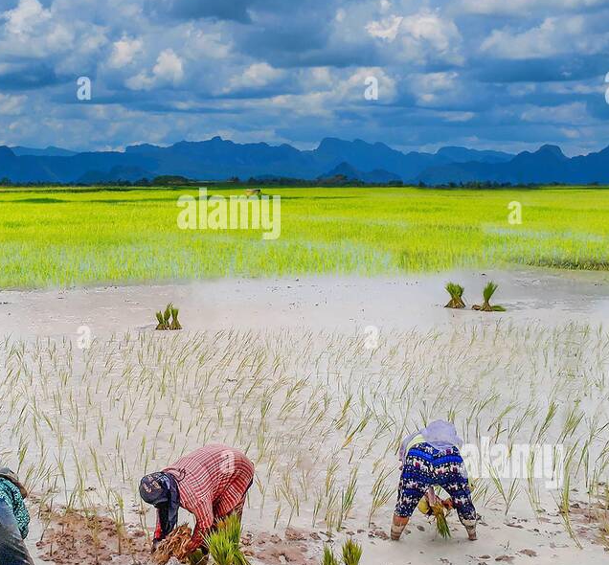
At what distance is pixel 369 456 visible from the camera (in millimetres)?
7776

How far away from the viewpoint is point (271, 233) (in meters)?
27.6

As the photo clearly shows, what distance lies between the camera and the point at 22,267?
18488 millimetres

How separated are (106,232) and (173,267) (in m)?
7.46

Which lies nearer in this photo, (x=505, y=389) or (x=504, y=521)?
(x=504, y=521)

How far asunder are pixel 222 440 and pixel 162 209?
101 feet

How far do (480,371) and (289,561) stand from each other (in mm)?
5643

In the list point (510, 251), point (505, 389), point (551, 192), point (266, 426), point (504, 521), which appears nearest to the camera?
point (504, 521)

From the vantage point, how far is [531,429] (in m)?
8.53

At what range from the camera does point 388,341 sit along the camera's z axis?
12.4m

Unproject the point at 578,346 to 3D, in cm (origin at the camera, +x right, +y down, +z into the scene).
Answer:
(357, 83, 1219)

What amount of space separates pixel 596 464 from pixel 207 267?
41.8 ft

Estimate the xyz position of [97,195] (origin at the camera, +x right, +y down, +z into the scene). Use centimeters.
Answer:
(-1239, -518, 5296)

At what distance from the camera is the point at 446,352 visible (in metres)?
11.8

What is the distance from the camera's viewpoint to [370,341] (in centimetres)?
1229

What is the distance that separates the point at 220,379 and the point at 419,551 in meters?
4.45

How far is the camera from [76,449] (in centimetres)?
755

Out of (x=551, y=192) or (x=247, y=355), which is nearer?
(x=247, y=355)

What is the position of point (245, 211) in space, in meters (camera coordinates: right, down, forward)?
(-2.60, -3.13, 39.41)

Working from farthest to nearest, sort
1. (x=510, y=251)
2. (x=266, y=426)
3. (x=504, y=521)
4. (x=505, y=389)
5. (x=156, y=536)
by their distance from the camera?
(x=510, y=251) → (x=505, y=389) → (x=266, y=426) → (x=504, y=521) → (x=156, y=536)

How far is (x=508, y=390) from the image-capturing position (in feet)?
32.7

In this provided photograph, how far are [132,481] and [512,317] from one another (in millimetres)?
8766

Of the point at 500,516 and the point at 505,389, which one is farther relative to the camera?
the point at 505,389
